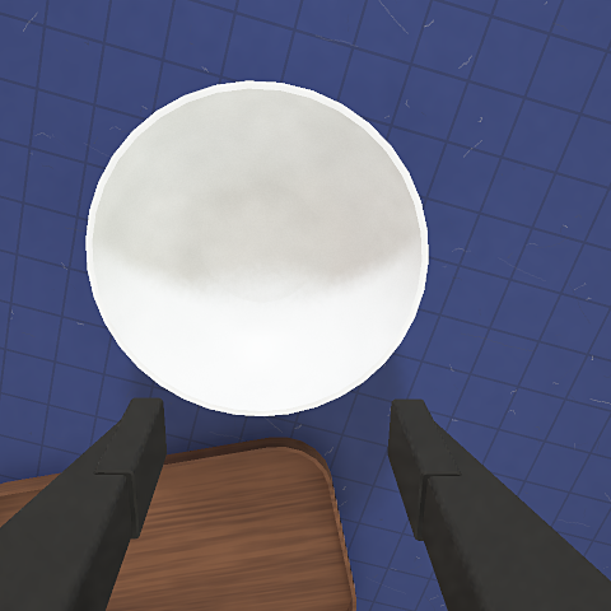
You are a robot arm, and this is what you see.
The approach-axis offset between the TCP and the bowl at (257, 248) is 14.4 cm.
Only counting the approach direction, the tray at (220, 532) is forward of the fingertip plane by 14.4 cm.
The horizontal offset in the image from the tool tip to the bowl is 1.1 cm left.
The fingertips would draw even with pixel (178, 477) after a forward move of 14.5 cm.
